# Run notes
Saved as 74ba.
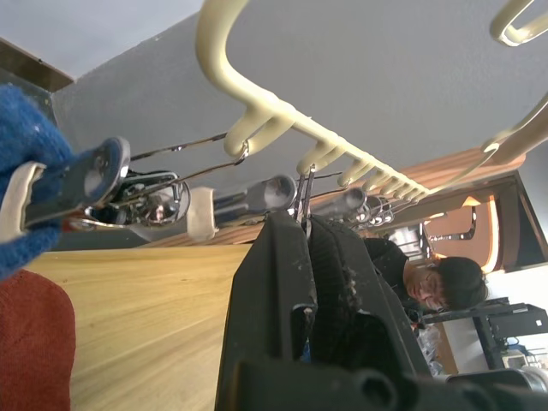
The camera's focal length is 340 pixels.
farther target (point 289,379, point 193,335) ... Point 193,335.
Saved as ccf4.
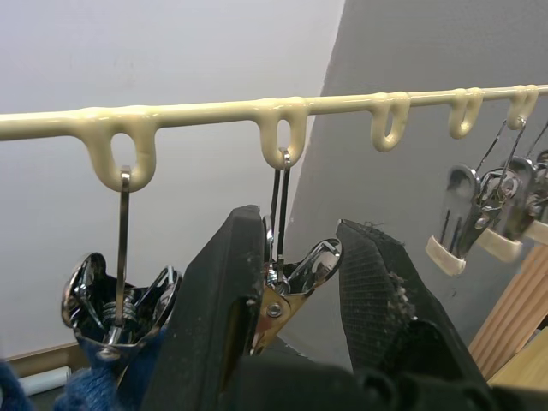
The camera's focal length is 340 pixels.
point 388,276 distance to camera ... 71 mm.
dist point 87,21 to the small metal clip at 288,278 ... 686 mm.
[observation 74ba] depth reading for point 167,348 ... 347 mm.
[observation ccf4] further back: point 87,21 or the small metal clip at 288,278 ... Point 87,21.
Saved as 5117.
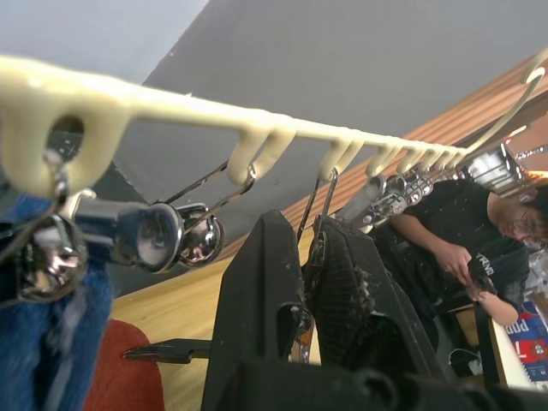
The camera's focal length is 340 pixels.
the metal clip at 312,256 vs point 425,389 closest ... Point 425,389.
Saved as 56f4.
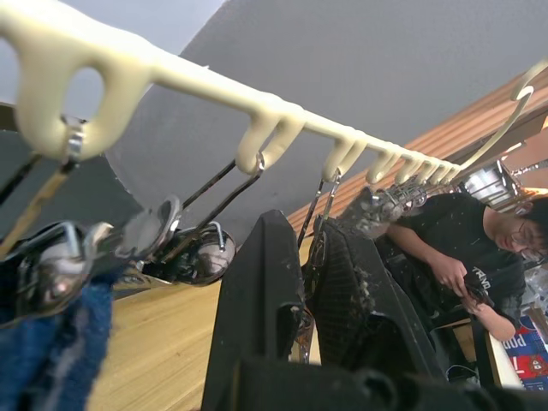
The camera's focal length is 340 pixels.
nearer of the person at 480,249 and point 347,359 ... Point 347,359.
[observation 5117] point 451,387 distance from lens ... 48 mm.
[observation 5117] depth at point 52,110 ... 61 mm.
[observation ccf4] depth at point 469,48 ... 622 mm.
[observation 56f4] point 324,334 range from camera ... 75 mm.
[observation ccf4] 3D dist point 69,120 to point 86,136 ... 5 mm.
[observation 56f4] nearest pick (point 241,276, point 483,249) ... Point 241,276.
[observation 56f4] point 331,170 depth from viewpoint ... 130 mm.
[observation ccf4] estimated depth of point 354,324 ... 78 mm.
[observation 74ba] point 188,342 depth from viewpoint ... 377 mm.
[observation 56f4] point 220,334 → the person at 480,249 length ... 1224 mm.
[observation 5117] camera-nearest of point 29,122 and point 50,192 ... Point 29,122.
